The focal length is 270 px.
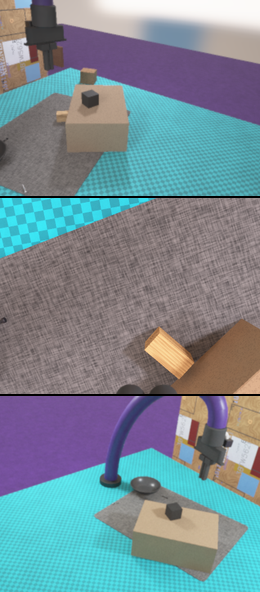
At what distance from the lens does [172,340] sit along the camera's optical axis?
27.3cm

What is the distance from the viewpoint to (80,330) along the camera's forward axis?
0.291 metres

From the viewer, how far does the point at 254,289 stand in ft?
0.891

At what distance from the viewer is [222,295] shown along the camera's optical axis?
0.275m

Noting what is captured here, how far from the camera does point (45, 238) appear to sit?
0.938 ft

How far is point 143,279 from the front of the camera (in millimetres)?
280

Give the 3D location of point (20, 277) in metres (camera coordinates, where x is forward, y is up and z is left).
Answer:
(0.290, 0.019, 0.113)

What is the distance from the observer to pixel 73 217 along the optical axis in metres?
0.281

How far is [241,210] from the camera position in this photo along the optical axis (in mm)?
264

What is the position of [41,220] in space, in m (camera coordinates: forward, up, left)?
(0.284, 0.076, 0.089)

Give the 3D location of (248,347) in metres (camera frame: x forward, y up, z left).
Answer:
(0.220, -0.043, -0.099)

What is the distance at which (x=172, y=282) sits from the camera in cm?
27.8
